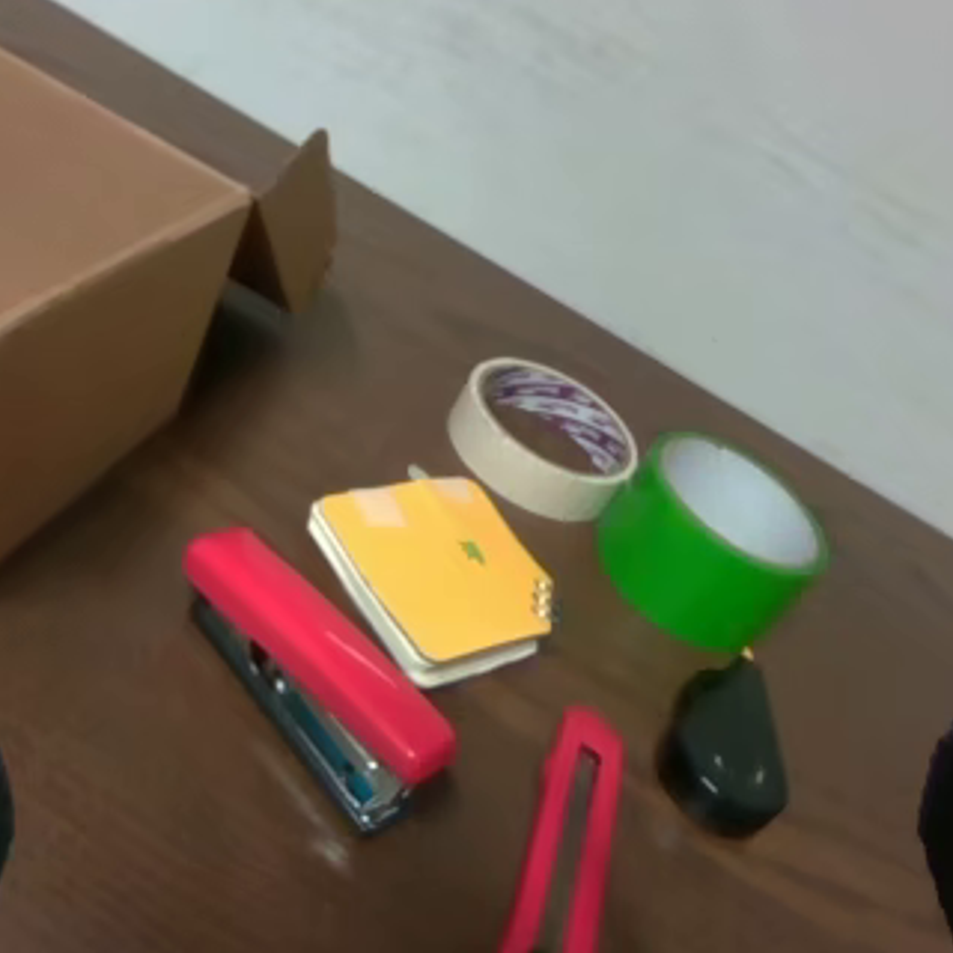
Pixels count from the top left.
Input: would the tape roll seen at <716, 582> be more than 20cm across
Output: No.
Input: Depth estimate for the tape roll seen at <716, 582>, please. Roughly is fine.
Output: Roughly 0.39m.
